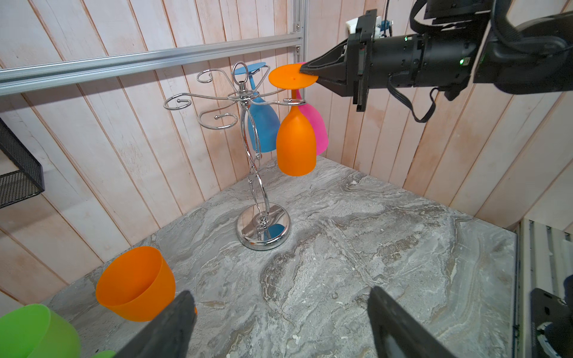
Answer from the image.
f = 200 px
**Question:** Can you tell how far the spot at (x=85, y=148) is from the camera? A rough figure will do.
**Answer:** It's about 421 mm away.

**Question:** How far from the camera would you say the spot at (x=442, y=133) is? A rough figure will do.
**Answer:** I'd estimate 571 mm.

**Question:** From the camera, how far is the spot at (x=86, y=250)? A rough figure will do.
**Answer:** Depth: 477 mm.

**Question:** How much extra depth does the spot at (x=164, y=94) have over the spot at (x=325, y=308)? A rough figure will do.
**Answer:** My estimate is 108 mm.

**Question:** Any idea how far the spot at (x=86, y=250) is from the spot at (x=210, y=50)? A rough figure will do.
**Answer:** My estimate is 542 mm.

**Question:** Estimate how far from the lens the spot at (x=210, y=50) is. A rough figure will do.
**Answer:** Close to 497 mm.

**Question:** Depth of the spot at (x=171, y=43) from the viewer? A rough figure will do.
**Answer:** 468 mm.

